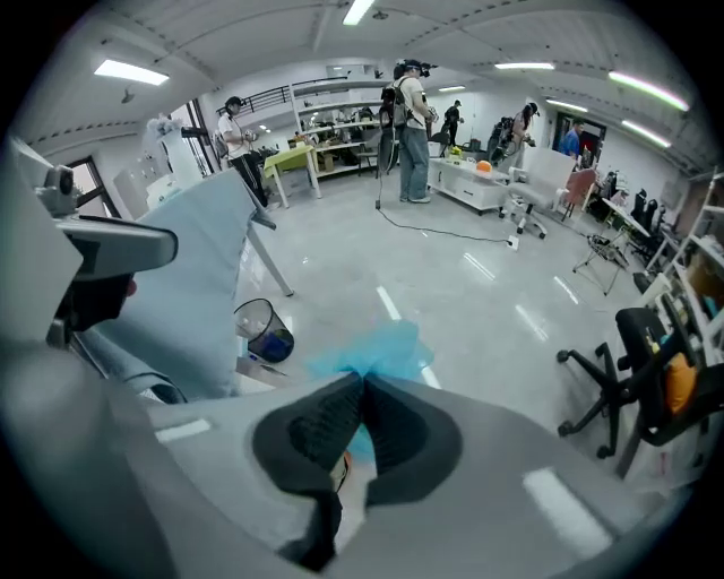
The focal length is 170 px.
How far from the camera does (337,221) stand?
1.73m

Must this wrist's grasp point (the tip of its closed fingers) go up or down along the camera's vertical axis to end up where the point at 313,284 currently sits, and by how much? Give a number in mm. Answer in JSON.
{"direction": "up", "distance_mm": 85}

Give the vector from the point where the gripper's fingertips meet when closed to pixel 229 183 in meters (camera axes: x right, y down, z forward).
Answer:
(-0.484, -0.440, 0.364)

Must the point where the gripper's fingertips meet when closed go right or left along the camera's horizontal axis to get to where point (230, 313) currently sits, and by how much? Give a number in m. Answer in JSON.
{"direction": "left", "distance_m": 0.309}

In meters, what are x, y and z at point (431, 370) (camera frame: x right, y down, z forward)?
(0.304, 0.360, 0.685)

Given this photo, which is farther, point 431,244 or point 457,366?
point 431,244

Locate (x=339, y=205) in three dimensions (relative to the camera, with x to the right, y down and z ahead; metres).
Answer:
(-0.294, -1.076, 2.044)

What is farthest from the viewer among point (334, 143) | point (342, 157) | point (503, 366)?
point (342, 157)

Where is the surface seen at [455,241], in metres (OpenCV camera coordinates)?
(0.761, -0.394, 1.279)

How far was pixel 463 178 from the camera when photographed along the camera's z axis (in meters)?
1.53

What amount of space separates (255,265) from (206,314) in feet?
4.31

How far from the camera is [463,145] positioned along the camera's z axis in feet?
14.30

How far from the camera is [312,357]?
789 millimetres

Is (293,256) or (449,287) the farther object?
(293,256)

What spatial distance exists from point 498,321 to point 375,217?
4.694 feet

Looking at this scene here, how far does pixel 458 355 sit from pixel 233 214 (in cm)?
108.4

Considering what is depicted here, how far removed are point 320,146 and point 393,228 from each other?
2.69 metres

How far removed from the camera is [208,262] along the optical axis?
317 mm

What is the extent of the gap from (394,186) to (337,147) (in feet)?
4.92

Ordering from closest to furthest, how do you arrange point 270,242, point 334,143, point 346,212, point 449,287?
1. point 449,287
2. point 270,242
3. point 346,212
4. point 334,143

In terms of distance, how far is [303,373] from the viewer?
2.425 feet

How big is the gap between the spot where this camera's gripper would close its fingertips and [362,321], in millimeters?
799

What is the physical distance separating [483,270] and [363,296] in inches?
33.24

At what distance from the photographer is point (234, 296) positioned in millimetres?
396

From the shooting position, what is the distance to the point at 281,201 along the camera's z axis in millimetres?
2481

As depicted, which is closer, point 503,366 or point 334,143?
point 503,366

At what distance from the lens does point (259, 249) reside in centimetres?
79.2
